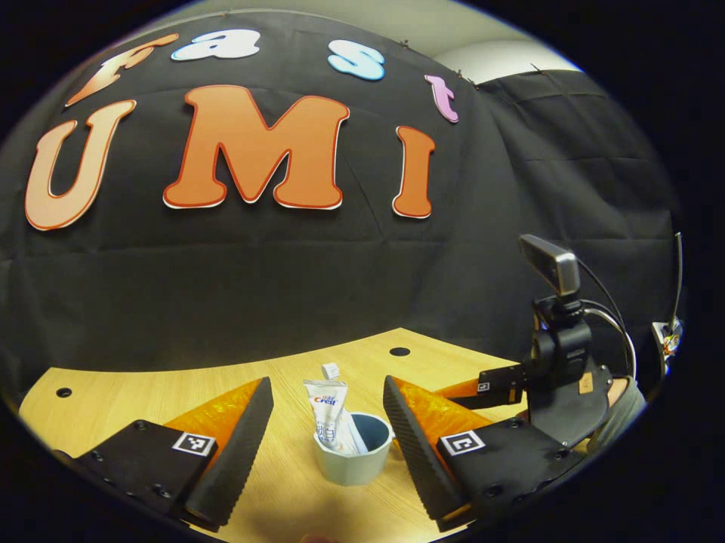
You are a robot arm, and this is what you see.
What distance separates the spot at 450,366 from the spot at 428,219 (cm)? 50.0 cm
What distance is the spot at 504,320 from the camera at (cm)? 72.5 cm
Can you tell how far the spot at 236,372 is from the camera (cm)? 43.9 cm
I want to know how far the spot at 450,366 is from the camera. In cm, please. 53.8 cm
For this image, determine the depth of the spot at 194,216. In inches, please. 14.1 in
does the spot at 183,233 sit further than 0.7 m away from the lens No
